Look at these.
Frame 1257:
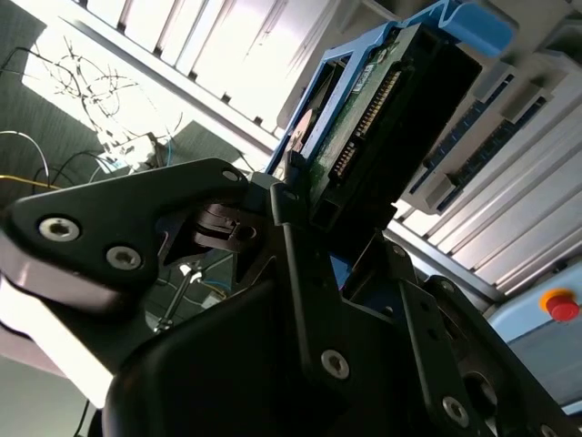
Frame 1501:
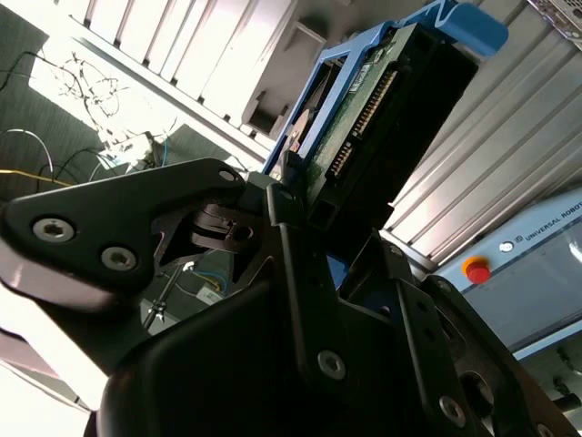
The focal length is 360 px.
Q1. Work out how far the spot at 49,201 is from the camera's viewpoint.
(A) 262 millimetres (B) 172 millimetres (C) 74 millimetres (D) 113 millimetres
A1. C

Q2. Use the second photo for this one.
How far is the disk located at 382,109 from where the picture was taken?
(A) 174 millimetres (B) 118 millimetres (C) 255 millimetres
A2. B

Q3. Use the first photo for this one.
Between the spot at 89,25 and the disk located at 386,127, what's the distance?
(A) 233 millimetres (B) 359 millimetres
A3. B

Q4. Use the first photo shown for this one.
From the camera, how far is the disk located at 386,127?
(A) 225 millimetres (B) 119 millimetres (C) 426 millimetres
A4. B

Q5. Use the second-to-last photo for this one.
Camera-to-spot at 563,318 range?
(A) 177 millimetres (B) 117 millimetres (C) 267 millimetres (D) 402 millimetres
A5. D

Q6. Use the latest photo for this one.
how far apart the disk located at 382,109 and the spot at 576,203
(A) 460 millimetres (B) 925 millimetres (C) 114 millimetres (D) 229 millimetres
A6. A

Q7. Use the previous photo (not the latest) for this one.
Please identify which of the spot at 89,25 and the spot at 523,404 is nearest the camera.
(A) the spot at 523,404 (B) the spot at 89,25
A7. A

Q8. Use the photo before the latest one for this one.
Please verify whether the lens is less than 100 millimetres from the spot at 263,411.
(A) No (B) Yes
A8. B

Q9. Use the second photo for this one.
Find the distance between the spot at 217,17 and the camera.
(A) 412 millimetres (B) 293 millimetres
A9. A

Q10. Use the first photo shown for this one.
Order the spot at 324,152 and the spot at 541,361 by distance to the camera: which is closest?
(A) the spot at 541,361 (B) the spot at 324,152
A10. B

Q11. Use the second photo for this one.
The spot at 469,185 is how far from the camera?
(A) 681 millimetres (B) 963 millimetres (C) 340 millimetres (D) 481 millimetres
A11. D

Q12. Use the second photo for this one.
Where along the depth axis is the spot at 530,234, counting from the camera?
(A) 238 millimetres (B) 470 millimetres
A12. B

